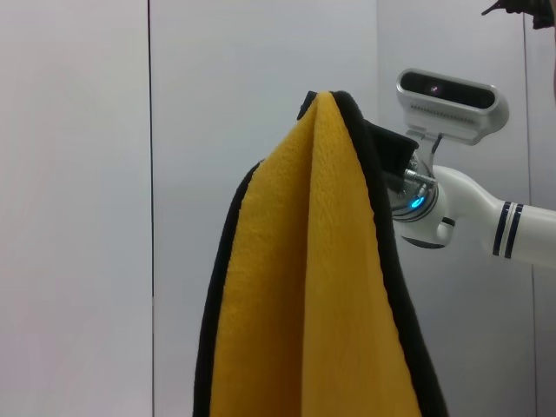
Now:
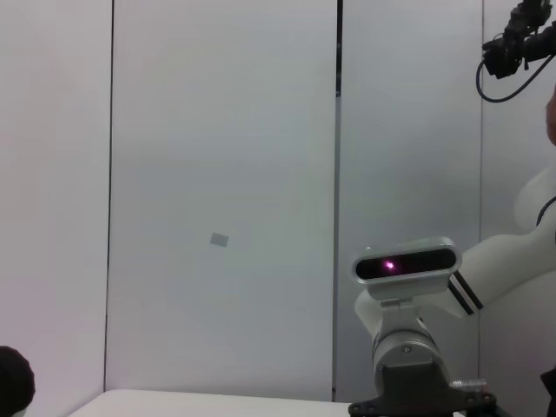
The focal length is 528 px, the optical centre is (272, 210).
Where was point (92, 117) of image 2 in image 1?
[133, 159]
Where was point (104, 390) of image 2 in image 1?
out of view
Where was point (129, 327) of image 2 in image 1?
[176, 370]
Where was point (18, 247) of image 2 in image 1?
[66, 300]
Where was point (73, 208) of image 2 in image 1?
[118, 252]
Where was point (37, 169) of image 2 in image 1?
[82, 218]
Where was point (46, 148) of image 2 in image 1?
[90, 195]
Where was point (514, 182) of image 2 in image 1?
out of view
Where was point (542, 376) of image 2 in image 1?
out of view
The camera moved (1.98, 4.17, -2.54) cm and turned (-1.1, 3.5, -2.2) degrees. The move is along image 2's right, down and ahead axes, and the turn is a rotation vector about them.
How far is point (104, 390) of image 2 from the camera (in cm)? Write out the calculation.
Match in image 1: out of view, so can't triangulate
Depth by eye ≈ 88.3 cm
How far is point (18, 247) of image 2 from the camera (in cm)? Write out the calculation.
Match in image 1: (66, 300)
Lens distortion: small
With the camera's turn undone = (66, 300) rotated by (1.1, -3.5, 2.2) degrees = (25, 283)
Disparity in y = 283 - 247 = 36 px
Pixels from centre = 283 - 210 = 73 px
Depth = (focal length · move down - pixels from centre · move ahead) / disparity = (528 · 4.17 - 73 · (-2.54)) / 36 = (2201.76 - (-185.42)) / 36 = 2387.18 / 36 = 66.3 cm
